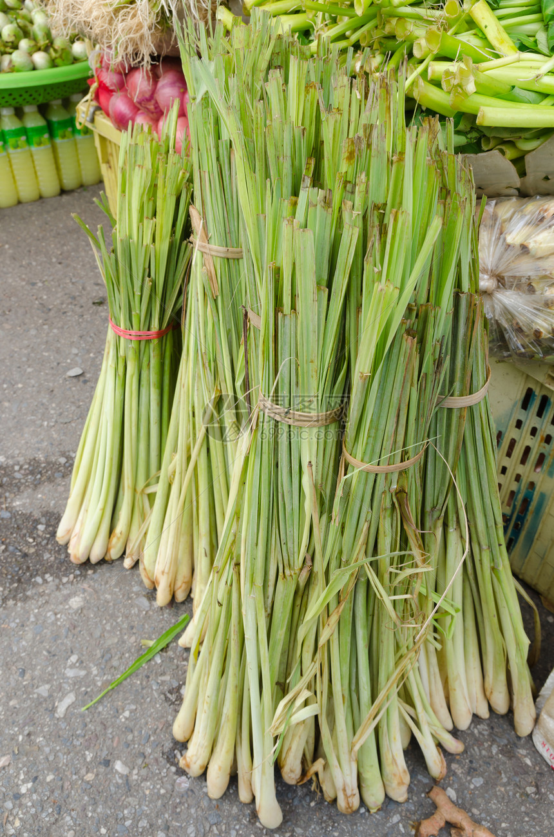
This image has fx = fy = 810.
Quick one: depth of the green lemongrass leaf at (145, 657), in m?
Estimated at 0.738 metres.
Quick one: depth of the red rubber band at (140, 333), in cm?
The depth is 75.0 centimetres.
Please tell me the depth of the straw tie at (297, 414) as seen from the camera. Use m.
About 0.545 metres from the camera.
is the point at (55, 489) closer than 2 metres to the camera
Yep
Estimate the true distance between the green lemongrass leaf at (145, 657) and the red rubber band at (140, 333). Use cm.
Approximately 29.7 centimetres.
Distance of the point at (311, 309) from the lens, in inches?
Looks like 20.2 inches.
